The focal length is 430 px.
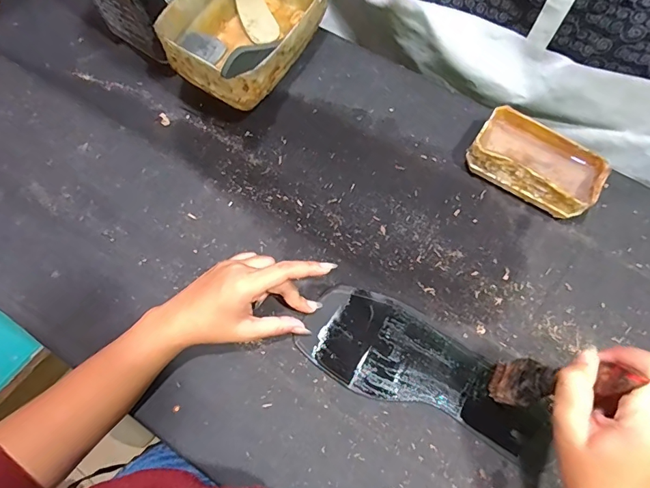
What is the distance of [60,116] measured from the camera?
1.594ft

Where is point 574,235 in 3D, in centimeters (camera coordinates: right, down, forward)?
(25.4, -0.9, 44.2)

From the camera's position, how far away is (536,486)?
360 mm

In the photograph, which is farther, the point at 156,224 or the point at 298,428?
the point at 156,224

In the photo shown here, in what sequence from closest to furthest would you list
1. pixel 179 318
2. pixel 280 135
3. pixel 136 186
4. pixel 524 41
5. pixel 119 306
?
pixel 179 318
pixel 119 306
pixel 136 186
pixel 280 135
pixel 524 41

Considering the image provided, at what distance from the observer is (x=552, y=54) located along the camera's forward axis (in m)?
0.60

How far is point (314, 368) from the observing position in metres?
0.39

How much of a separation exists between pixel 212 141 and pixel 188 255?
160 mm

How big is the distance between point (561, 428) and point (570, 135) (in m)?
0.58

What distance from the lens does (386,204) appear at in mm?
483

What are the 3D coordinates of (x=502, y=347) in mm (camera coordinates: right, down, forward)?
(165, 96, 403)

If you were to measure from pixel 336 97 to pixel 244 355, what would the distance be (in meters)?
0.30

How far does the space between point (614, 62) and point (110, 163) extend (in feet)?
2.07

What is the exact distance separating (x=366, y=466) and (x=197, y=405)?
153mm

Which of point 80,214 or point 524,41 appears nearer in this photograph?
point 80,214

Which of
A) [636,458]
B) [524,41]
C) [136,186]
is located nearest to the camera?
[636,458]

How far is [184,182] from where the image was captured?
45.9cm

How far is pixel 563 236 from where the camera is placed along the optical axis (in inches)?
17.47

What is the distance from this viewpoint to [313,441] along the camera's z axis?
0.37 meters

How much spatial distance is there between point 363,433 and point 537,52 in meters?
0.56

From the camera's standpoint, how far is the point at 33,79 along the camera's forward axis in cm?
51.4

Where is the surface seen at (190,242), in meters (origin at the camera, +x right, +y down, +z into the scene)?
(-0.135, -0.001, 0.433)

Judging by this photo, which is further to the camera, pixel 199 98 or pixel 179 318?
pixel 199 98
